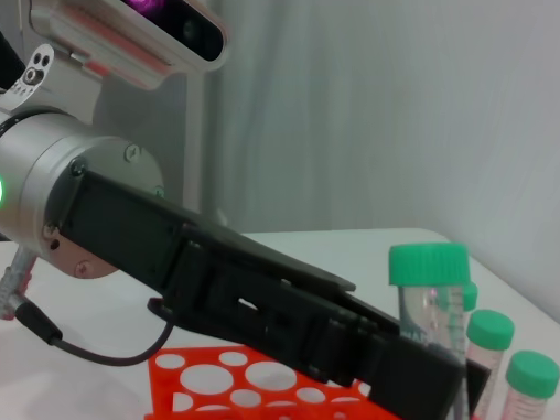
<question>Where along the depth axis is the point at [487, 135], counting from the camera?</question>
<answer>66.0 cm</answer>
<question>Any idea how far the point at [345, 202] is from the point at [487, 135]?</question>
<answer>31.2 cm</answer>
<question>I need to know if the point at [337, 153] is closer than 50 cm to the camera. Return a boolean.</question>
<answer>false</answer>
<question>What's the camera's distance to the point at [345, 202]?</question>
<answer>94.5 cm</answer>
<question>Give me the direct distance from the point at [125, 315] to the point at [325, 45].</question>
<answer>61.2 cm</answer>
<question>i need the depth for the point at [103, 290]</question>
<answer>51.5 cm</answer>
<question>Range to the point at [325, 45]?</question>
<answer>97.8 cm</answer>
